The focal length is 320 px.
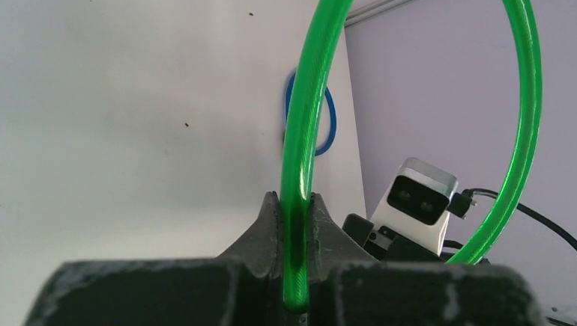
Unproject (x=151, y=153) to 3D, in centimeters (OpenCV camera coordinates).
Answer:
(-15.3, -1.1, 36.7)

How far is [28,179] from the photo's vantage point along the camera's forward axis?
0.894 feet

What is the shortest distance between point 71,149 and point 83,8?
0.484 feet

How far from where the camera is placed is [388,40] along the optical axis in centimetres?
87.8

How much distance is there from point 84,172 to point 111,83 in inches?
3.86

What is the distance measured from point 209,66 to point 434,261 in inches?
14.84

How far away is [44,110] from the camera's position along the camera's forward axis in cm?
28.9

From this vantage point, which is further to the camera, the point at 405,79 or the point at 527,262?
the point at 405,79

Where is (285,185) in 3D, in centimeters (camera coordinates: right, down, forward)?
(-0.1, 0.8, 11.8)

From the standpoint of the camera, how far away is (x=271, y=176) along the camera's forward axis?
535 millimetres

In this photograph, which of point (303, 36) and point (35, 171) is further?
point (303, 36)

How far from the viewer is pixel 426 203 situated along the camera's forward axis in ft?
0.779

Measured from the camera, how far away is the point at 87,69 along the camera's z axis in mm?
324

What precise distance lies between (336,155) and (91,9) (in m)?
0.530

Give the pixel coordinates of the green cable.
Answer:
(300,205)

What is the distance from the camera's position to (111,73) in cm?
34.2

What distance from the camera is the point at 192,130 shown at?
0.418 metres

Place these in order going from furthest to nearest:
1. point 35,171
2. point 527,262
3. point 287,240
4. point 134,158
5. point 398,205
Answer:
point 527,262 > point 134,158 > point 35,171 > point 398,205 > point 287,240
